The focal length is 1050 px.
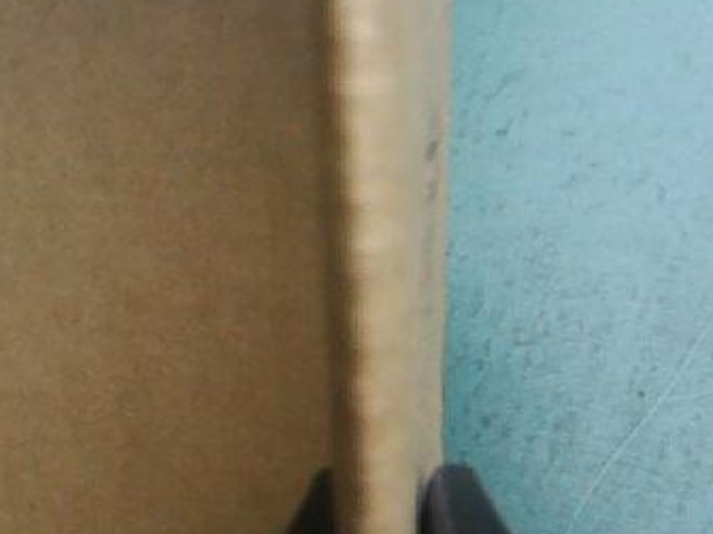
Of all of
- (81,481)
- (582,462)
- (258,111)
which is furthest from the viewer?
(582,462)

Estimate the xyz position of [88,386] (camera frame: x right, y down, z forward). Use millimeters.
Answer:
(-46, 21, 183)

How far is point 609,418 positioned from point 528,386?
0.028 metres

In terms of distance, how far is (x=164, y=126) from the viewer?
171mm

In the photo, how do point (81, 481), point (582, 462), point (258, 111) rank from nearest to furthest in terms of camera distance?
1. point (258, 111)
2. point (81, 481)
3. point (582, 462)

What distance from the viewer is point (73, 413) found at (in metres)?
0.185

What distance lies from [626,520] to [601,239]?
0.095 meters

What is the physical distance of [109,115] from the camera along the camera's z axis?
171mm

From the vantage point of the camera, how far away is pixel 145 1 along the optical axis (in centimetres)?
16.6

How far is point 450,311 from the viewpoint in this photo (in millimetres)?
363

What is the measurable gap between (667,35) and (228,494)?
0.267 meters

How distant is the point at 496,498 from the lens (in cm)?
34.5

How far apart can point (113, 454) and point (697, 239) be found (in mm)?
239

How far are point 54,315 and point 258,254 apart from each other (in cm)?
3.7

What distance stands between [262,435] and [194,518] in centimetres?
2.1

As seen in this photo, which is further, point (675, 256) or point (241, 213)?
point (675, 256)

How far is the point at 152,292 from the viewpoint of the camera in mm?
178

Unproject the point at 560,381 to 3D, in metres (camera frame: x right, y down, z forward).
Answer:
(0.069, 0.039, 0.352)

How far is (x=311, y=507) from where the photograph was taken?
4.24 inches

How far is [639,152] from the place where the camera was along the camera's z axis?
1.212 feet

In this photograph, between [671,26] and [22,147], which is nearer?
[22,147]

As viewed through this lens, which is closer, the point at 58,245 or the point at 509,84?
the point at 58,245

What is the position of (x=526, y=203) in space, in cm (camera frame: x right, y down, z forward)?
(6.0, -2.3, 37.0)
